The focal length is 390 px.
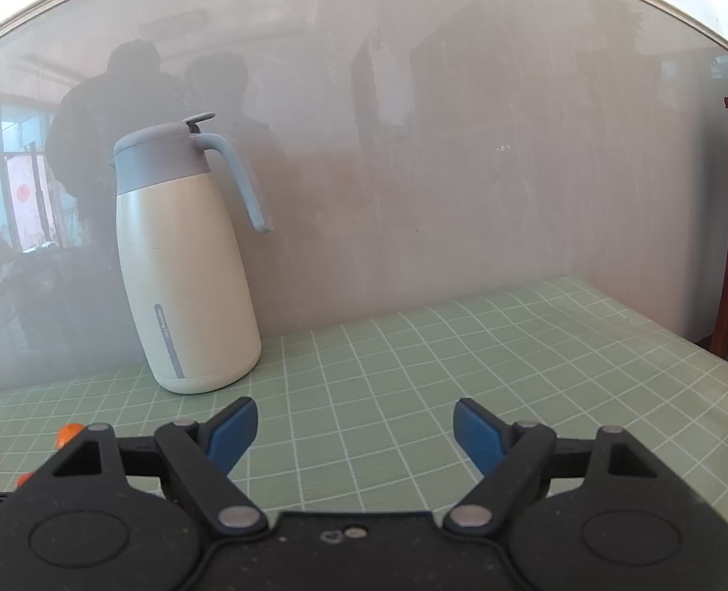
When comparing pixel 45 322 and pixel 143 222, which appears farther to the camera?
pixel 45 322

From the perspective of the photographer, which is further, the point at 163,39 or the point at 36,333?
the point at 36,333

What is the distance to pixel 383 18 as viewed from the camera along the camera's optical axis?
0.41 m

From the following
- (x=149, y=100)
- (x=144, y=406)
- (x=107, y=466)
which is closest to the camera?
(x=107, y=466)

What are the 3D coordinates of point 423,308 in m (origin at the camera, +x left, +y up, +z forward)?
(-0.076, -0.016, 0.500)

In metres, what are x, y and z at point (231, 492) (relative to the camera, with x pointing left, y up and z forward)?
(0.023, -0.035, 0.060)

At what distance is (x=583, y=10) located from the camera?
1.484ft

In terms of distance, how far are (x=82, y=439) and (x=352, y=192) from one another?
0.43 m

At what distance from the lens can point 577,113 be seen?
501 mm

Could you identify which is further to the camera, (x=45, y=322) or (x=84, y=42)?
(x=45, y=322)

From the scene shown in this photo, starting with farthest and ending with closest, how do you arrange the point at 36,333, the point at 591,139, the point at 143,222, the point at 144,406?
the point at 591,139, the point at 36,333, the point at 144,406, the point at 143,222

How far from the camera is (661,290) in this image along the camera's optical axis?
0.64 meters

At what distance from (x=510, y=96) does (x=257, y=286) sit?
1.419 feet

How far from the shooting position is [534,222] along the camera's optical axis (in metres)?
0.53

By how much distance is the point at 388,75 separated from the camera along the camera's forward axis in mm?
439

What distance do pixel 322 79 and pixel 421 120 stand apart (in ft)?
0.45

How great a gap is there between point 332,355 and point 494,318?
0.641 feet

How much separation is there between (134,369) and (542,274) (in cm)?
59.1

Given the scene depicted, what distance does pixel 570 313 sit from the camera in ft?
1.43

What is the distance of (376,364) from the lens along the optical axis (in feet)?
1.27

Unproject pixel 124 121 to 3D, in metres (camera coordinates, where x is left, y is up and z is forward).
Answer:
(0.294, 0.219, 0.386)

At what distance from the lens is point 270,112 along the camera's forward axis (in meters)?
0.42

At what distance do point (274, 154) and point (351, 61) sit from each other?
0.15 meters
